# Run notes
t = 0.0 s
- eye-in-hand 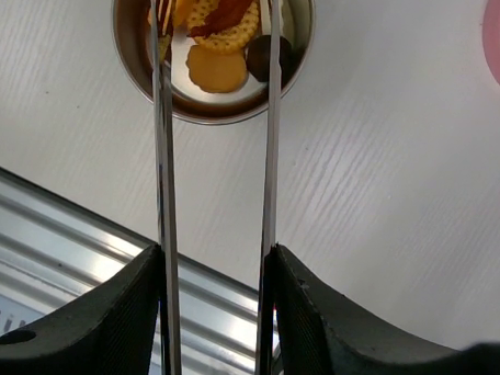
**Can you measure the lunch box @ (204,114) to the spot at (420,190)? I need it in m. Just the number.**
0.173

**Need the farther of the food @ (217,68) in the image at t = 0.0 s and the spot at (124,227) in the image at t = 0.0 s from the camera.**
spot at (124,227) in the image at t = 0.0 s

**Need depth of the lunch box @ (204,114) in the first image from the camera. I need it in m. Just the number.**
0.298

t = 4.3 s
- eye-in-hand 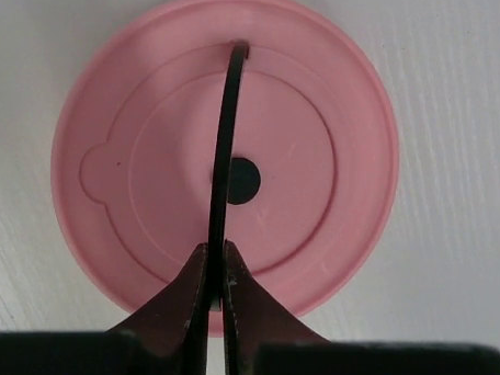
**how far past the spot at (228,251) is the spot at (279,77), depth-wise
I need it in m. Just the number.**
0.022

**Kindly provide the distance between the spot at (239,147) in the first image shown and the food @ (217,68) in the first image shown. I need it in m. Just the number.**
0.062

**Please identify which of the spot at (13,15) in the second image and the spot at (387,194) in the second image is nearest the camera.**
spot at (13,15) in the second image

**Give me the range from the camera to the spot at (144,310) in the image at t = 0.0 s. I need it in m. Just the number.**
0.104

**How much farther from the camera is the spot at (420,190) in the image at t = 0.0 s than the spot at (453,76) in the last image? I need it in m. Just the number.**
0.157

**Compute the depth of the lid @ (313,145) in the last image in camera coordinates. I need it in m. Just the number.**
0.164

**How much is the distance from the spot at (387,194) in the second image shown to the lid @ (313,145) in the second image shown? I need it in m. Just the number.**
0.037

